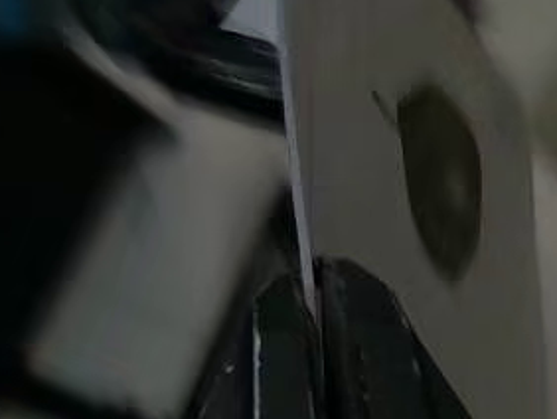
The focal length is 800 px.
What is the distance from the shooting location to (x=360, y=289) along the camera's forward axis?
0.304ft

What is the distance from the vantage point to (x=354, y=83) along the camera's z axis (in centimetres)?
13.2

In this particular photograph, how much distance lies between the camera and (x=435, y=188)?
6.18 inches

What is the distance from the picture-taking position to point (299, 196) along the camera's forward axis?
0.11 metres

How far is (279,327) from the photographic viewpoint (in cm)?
8.9

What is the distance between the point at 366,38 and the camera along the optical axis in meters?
0.14

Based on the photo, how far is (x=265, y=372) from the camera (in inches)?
3.19
